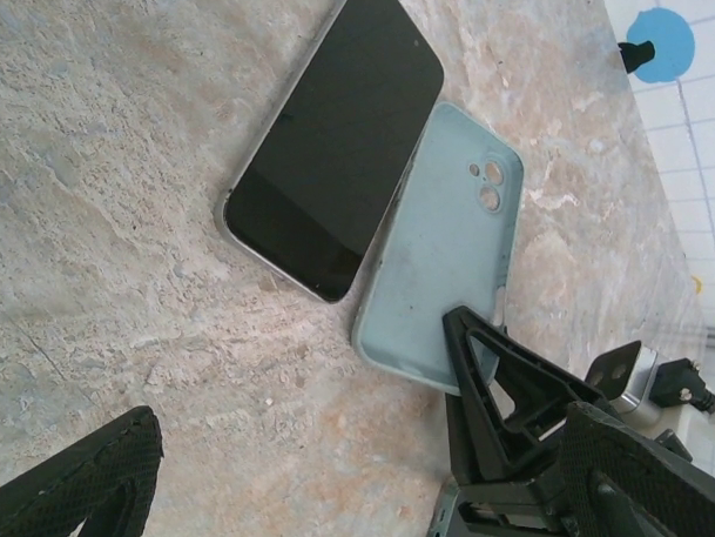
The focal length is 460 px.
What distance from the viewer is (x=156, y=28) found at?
0.512 ft

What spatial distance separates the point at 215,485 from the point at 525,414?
0.479ft

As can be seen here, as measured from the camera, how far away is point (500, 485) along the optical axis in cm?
19.6

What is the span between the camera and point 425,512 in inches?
10.40

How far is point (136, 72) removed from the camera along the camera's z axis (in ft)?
0.50

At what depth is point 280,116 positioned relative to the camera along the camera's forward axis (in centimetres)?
18.1

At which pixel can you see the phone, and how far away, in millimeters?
(332, 140), 199 millimeters

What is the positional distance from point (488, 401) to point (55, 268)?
0.18 meters

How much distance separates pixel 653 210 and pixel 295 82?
547mm

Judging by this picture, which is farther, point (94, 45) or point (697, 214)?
point (697, 214)

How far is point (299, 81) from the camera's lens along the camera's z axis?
186mm

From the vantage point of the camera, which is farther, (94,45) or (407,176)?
(407,176)

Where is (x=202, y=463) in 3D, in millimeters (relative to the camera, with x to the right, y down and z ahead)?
(-58, 73, 170)

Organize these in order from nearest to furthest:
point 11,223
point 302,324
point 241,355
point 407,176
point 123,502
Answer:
1. point 123,502
2. point 11,223
3. point 241,355
4. point 302,324
5. point 407,176

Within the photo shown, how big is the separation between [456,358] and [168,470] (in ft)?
0.44

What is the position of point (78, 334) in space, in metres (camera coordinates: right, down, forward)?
(-0.087, 0.020, 0.142)

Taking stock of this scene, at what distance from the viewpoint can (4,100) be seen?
0.419 feet

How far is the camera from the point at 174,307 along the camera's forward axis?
162mm
